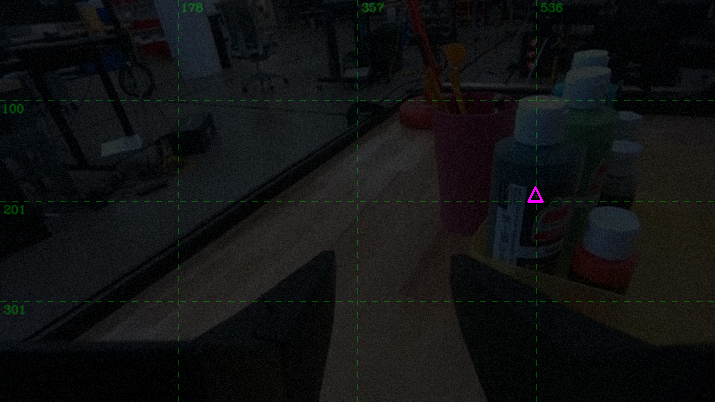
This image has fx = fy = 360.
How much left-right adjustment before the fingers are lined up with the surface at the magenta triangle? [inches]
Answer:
4 inches to the right
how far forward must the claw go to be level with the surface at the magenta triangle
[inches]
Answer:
4 inches
